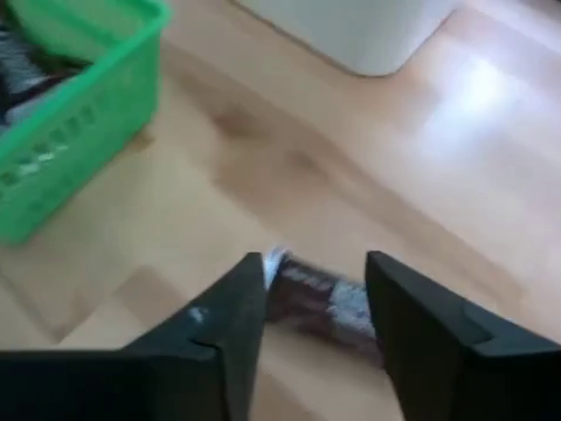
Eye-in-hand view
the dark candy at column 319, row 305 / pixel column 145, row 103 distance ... 12 centimetres
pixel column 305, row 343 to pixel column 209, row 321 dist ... 9 centimetres
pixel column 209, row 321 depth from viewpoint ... 7 centimetres
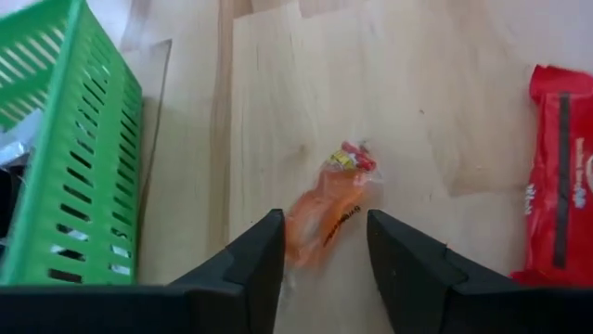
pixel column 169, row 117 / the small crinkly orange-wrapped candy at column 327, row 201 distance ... 10 centimetres
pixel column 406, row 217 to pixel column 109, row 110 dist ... 13 centimetres
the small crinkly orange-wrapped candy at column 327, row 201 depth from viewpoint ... 12 centimetres
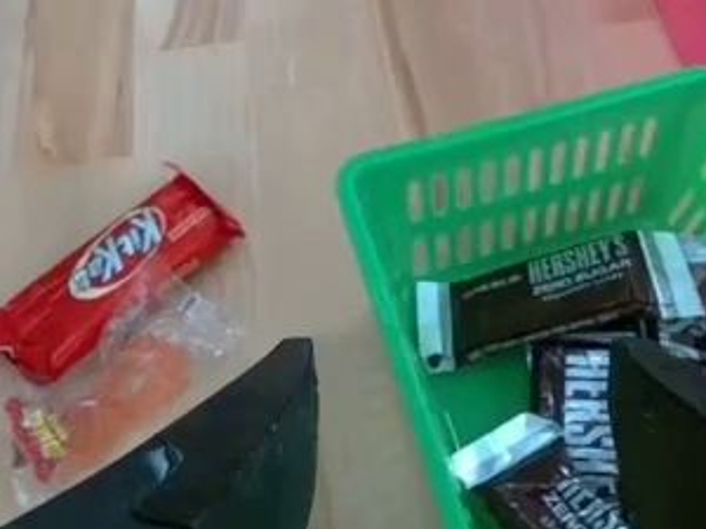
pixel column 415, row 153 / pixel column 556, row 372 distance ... 7 centimetres
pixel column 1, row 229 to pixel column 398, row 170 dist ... 15 centimetres
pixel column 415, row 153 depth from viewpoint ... 20 centimetres
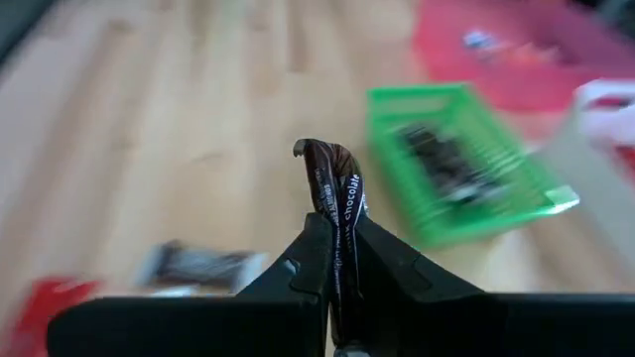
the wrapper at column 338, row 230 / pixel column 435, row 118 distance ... 27 centimetres
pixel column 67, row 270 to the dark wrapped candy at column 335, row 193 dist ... 21 centimetres
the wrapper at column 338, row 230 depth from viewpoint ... 10 centimetres
